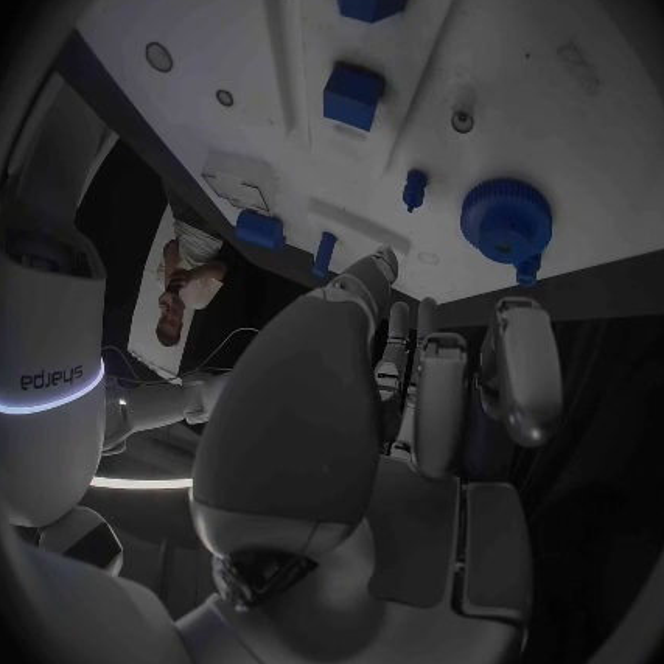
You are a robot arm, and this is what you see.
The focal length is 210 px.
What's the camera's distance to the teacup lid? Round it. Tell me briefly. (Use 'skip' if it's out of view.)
skip
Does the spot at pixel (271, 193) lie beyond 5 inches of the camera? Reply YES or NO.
YES
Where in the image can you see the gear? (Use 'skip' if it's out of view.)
(506, 220)
